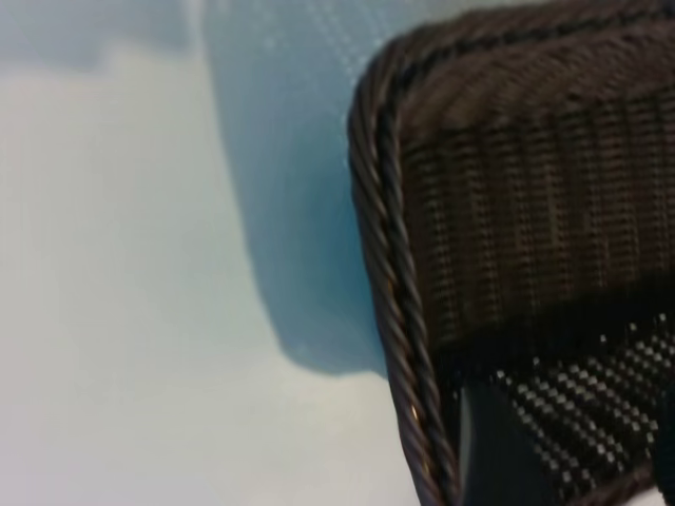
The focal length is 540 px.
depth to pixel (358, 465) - 23.1 cm.
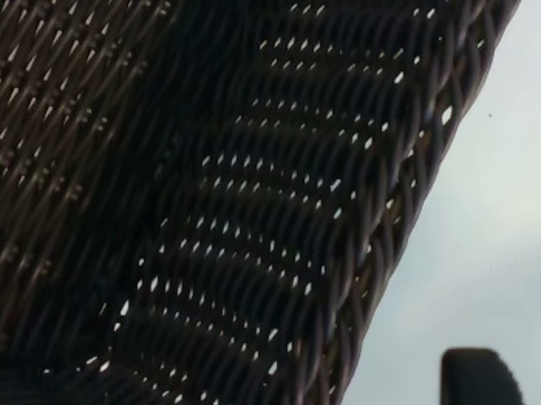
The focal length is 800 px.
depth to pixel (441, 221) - 28.3 cm.
